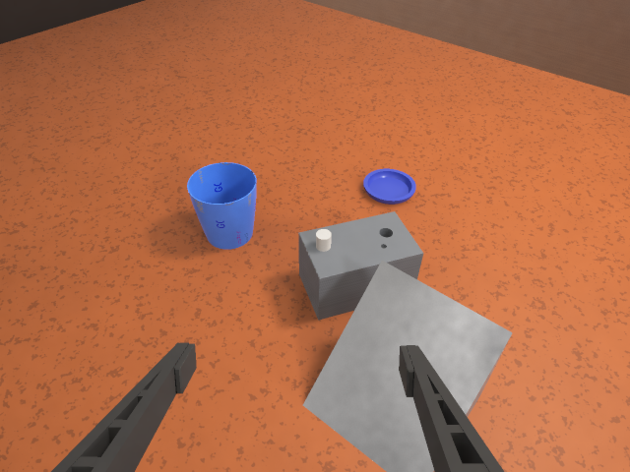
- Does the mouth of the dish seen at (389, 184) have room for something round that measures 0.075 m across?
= no
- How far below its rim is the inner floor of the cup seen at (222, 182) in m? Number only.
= 0.065
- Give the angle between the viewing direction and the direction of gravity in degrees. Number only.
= 46
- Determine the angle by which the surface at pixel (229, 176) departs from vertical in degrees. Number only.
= 6
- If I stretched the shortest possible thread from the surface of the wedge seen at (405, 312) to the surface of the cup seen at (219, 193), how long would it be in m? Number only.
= 0.152
